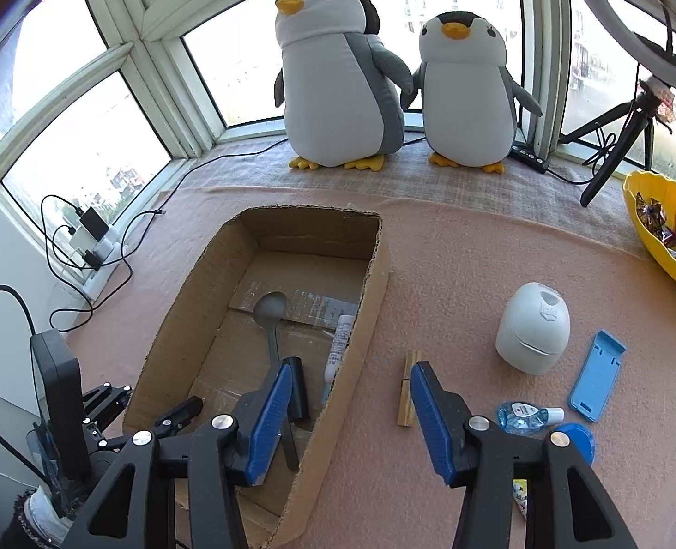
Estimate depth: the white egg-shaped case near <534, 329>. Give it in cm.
From the lens, the white egg-shaped case near <534, 329> is about 14.8 centimeters away.
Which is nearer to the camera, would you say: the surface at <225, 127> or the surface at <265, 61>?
The surface at <225, 127> and the surface at <265, 61> differ in depth, and the closer of them is the surface at <265, 61>.
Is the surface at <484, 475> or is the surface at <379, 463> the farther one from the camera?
In this photo, of the surface at <484, 475> and the surface at <379, 463>, the more distant one is the surface at <379, 463>.
